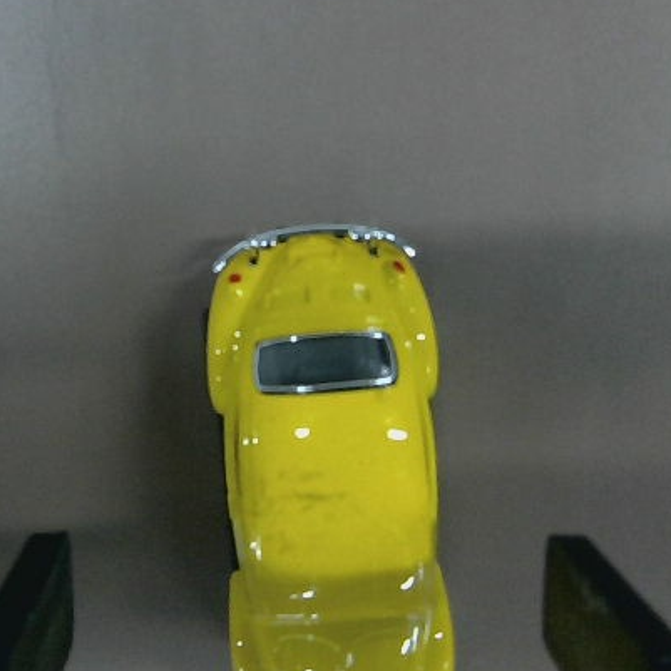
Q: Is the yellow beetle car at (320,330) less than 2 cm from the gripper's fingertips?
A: no
